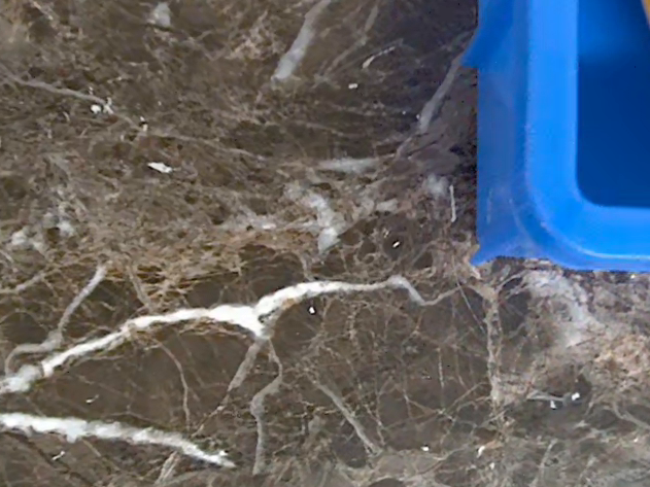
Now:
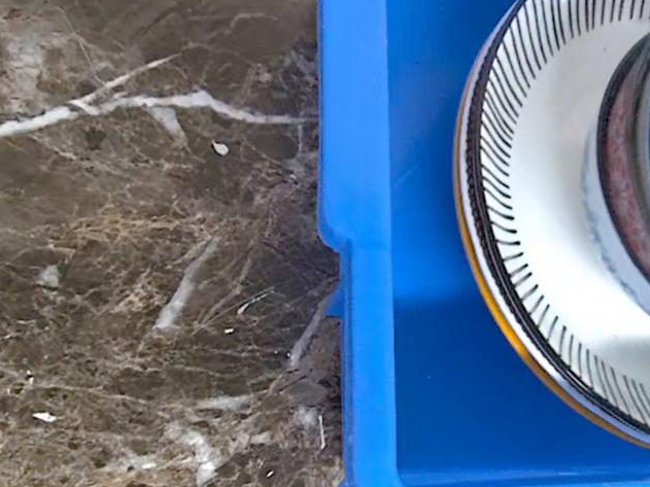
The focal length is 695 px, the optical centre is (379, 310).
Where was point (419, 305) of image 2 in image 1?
hidden
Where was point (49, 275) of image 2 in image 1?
[161, 13]
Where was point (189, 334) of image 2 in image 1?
[309, 87]
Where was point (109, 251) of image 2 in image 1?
out of view
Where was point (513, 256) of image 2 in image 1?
out of view
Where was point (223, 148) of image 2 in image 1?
out of view
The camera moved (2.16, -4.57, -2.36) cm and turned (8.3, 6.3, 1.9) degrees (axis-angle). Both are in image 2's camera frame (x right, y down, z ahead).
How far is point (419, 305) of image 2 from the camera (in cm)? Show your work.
In image 1: hidden, so can't triangulate
Estimated depth ~ 29.5 cm
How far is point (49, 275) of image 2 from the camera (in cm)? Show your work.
In image 1: (161, 13)
Lens distortion: small, but non-square pixels can throw off triangulation
Estimated depth ~ 26.6 cm
